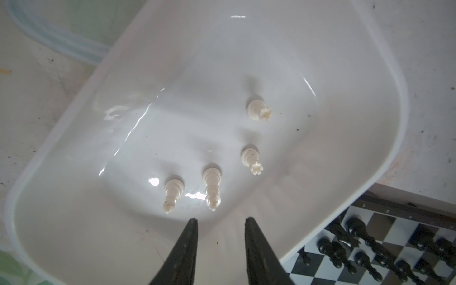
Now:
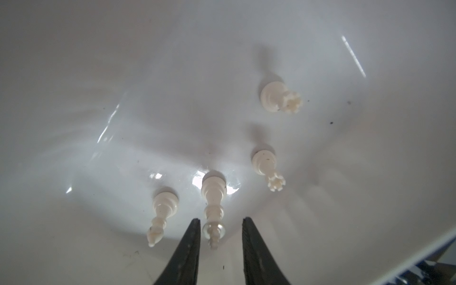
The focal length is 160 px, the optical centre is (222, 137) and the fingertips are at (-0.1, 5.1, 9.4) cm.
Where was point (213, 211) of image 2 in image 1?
[212, 188]
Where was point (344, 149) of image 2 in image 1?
[306, 148]
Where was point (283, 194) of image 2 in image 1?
[264, 182]
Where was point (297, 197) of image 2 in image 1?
[274, 183]
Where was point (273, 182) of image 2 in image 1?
[255, 168]
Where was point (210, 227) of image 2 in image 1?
[210, 197]
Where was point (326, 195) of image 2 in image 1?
[293, 180]
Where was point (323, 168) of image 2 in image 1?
[292, 161]
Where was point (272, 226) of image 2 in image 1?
[256, 206]
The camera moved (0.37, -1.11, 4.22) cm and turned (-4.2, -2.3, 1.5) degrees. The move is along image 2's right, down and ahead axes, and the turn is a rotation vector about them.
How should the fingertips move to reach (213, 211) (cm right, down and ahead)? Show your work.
In image 1: (212, 188)
Lens distortion: small
Without the rotation = (212, 188) rotated by (4.2, 2.3, -1.5) degrees = (220, 175)
Shift in y = 175 - 211 = -36 px
Pixels from centre = 175 - 137 = 38 px
Depth = (focal length * move down - pixels from centre * move ahead) / shift = (160 * (-1.11) - 38 * 4.22) / (-36) = (-177.6 - 160.36) / (-36) = -337.96 / (-36) = 9.4 cm
Right of the camera ≈ -0.5 cm
Down from the camera ≈ 4.0 cm
Offset = (right, down, depth) - fingertips = (-0.5, 4.0, 9.4) - (-0.1, 5.1, 9.4) = (-0.4, -1.1, 0.0) cm
Between the fingers? yes
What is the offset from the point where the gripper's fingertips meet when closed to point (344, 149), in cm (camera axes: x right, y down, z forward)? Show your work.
In image 1: (306, 148)
Lens distortion: small
Without the rotation = (306, 148) rotated by (4.2, 2.3, -1.5) degrees = (314, 134)
Shift in x = 314 - 344 = -30 px
Pixels from centre = 314 - 222 = 92 px
Depth = (focal length * move right - pixels from centre * move ahead) / shift = (160 * 0.37 - 92 * 4.22) / (-30) = (59.2 - 388.24) / (-30) = -329.04 / (-30) = 11.0 cm
Right of the camera = (x - centre x) * depth / focal length = (344 - 222) * 11.0 / 160 = 8.4 cm
Down from the camera = (y - centre y) * depth / focal length = (149 - 137) * 11.0 / 160 = 0.8 cm
Offset = (right, down, depth) - fingertips = (8.4, 0.8, 11.0) - (-0.1, 5.1, 9.4) = (8.5, -4.3, 1.6) cm
Between the fingers? no
